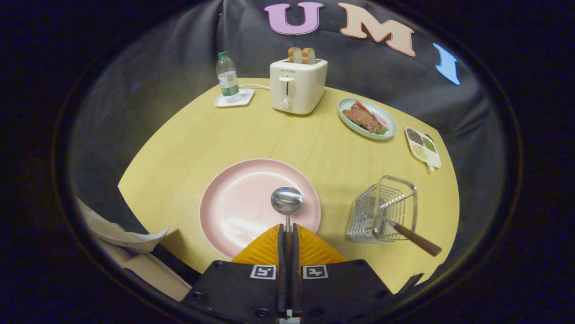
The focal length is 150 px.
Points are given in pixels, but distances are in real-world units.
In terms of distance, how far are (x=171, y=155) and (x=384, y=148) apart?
0.614m

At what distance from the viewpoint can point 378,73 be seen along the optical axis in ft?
1.355

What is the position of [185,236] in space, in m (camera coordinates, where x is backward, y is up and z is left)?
(-0.217, -0.164, 0.221)

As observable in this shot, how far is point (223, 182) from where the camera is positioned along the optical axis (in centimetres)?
26.4

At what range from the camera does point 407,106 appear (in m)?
0.462

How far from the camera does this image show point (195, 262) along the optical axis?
0.612 feet

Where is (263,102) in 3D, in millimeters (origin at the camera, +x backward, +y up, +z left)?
(-455, 256, 93)

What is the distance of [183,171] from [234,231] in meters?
0.223

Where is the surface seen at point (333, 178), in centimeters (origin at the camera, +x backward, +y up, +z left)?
(-29.5, -2.5, -8.9)

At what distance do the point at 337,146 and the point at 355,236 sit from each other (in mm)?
237

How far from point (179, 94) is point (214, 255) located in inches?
39.54

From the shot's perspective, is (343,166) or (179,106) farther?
(179,106)

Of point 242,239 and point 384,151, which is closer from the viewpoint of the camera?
point 242,239

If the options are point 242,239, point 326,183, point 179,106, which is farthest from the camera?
point 179,106

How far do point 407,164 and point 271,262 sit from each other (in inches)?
16.43

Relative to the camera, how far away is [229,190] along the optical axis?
0.882 ft

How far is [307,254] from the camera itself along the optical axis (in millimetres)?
87

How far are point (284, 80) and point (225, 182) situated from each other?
0.295 meters

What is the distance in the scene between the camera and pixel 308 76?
284mm

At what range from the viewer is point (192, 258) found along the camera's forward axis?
0.624 ft

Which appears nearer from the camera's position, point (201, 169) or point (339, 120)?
point (201, 169)

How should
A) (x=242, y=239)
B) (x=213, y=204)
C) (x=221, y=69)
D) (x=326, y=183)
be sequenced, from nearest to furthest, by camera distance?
(x=242, y=239) → (x=213, y=204) → (x=326, y=183) → (x=221, y=69)

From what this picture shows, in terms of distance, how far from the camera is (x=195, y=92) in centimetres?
69.4
